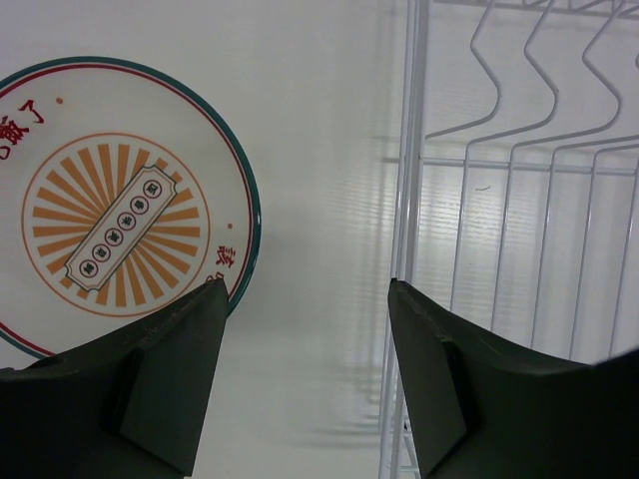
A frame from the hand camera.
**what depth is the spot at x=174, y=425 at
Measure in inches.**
3.8 in.

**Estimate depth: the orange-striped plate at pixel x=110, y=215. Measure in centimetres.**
26.2 cm.

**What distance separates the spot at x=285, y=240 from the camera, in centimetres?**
27.6 cm.

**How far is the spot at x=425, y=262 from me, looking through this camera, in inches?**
11.2 in.

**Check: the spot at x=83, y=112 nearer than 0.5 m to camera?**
Yes.

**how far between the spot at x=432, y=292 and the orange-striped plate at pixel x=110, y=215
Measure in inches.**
9.1 in.

